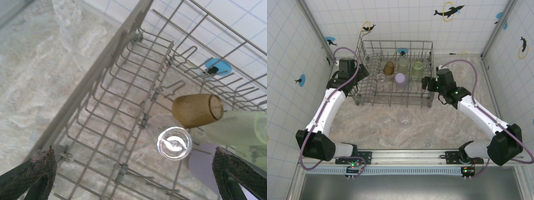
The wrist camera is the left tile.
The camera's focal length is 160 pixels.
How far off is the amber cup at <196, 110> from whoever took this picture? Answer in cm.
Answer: The amber cup at <196, 110> sits about 30.9 cm away.
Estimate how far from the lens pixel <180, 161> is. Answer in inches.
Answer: About 14.9 in.
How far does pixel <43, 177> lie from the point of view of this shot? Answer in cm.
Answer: Approximately 8.2 cm.
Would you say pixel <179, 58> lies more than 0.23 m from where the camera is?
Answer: Yes.
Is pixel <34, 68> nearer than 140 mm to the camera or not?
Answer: No.
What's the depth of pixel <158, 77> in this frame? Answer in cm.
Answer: Pixel <158, 77> sits about 44.7 cm away.
